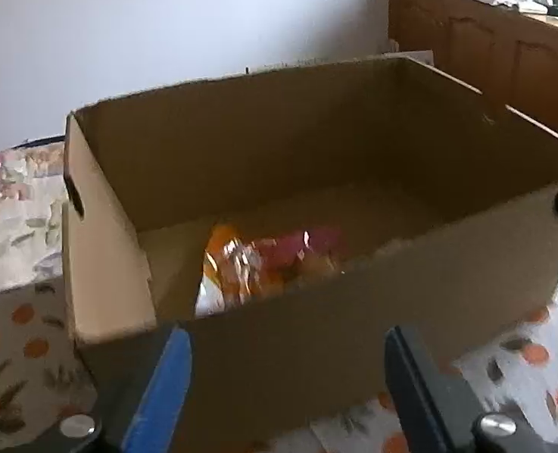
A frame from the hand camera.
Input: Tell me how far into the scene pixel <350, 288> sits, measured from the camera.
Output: 185 millimetres.
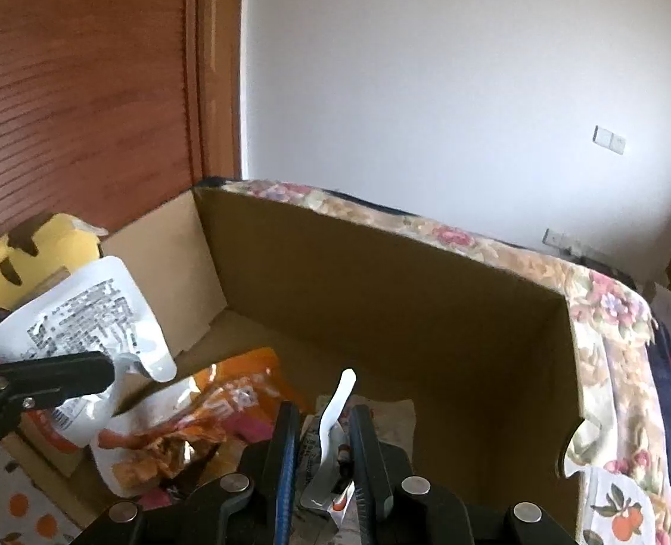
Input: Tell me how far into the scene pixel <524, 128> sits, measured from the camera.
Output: 1480 millimetres.
